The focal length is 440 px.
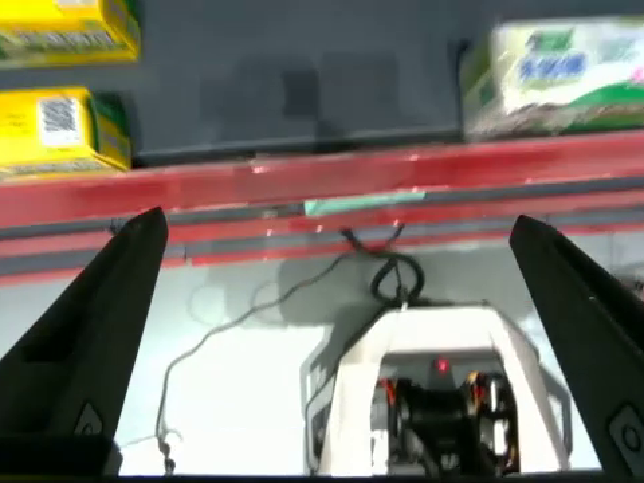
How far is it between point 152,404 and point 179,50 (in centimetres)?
113.4

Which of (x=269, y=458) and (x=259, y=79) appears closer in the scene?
(x=259, y=79)

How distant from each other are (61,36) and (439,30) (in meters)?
0.199

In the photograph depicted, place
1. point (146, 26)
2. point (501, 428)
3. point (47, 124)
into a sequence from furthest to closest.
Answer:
point (501, 428) > point (146, 26) > point (47, 124)

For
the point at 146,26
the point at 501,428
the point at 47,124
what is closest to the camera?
the point at 47,124

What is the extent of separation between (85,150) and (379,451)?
93.7 cm

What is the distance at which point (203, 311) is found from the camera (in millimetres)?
1141

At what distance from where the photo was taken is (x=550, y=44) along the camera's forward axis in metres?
0.205

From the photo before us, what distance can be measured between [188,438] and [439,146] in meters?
1.186

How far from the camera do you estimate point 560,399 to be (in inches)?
36.86

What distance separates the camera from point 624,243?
1139mm

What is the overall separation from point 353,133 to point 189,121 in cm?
9.1

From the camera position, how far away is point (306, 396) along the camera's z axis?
1187 millimetres

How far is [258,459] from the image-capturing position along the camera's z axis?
1202 mm

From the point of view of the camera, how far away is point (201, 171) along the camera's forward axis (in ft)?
0.793

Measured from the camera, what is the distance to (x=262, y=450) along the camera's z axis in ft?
3.935

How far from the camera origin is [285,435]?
1197mm

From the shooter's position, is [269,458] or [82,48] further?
[269,458]

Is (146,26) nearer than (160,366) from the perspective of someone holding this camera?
Yes

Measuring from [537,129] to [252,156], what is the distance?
154 mm

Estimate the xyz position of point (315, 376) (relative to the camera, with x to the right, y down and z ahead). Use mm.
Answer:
(-16, 363, 1180)

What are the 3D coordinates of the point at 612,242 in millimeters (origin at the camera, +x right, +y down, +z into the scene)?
(738, 2, 1138)

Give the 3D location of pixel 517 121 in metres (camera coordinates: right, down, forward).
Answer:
(0.099, -0.061, 0.227)
